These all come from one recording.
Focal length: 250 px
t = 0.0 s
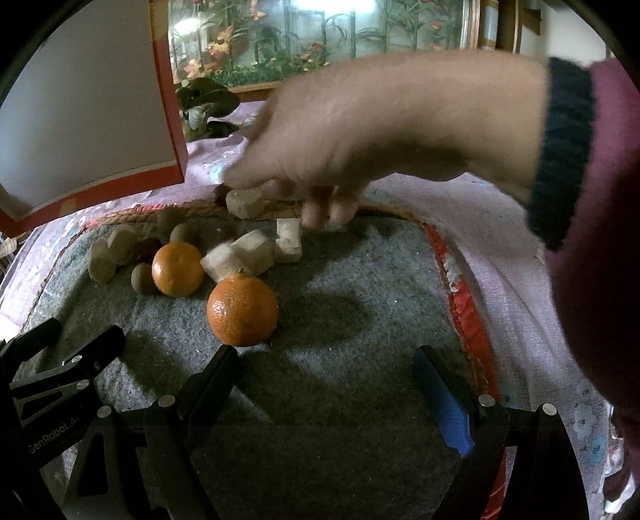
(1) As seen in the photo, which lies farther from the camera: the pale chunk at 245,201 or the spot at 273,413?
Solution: Comparing the spot at 273,413 and the pale chunk at 245,201, the more distant object is the pale chunk at 245,201.
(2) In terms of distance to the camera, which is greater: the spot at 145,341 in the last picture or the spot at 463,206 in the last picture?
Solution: Of the spot at 145,341 in the last picture and the spot at 463,206 in the last picture, the more distant from the viewpoint is the spot at 463,206 in the last picture.
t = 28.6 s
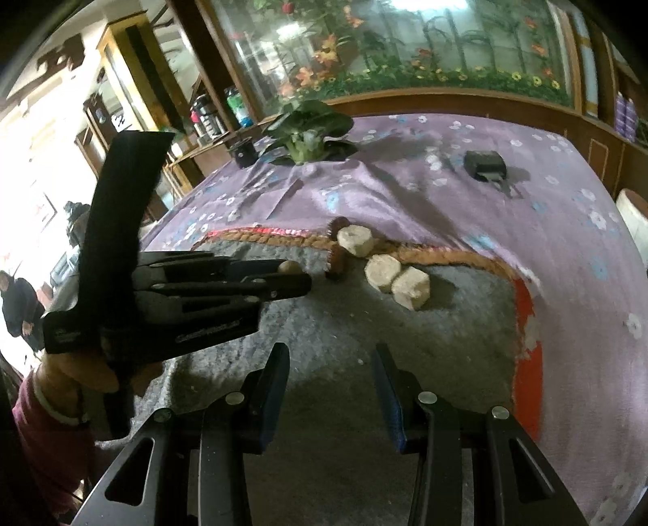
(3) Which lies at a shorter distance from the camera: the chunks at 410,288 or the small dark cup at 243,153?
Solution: Between the chunks at 410,288 and the small dark cup at 243,153, the one more in the foreground is the chunks.
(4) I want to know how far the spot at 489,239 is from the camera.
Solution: The distance between the lens and the spot at 489,239 is 180 mm.
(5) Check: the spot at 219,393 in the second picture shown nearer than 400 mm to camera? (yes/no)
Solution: yes
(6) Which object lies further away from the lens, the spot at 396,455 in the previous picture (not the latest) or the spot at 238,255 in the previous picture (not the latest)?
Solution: Of the two, the spot at 396,455 in the previous picture (not the latest) and the spot at 238,255 in the previous picture (not the latest), the farther is the spot at 238,255 in the previous picture (not the latest).
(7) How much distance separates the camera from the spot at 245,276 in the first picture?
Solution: The camera sees the spot at 245,276 in the first picture at a depth of 108 mm.
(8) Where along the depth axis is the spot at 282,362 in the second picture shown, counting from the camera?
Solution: In camera coordinates, the spot at 282,362 in the second picture shown has a depth of 105 mm.
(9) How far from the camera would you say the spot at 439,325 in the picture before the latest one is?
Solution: In camera coordinates, the spot at 439,325 in the picture before the latest one has a depth of 122 mm.
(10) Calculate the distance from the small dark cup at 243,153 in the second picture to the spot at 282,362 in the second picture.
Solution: The vector from the small dark cup at 243,153 in the second picture to the spot at 282,362 in the second picture has a length of 554 mm.
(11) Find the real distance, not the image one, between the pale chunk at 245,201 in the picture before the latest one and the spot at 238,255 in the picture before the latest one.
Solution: The Euclidean distance from the pale chunk at 245,201 in the picture before the latest one to the spot at 238,255 in the picture before the latest one measures 57 mm.
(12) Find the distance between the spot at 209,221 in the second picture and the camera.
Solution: The spot at 209,221 in the second picture sits 374 mm from the camera.
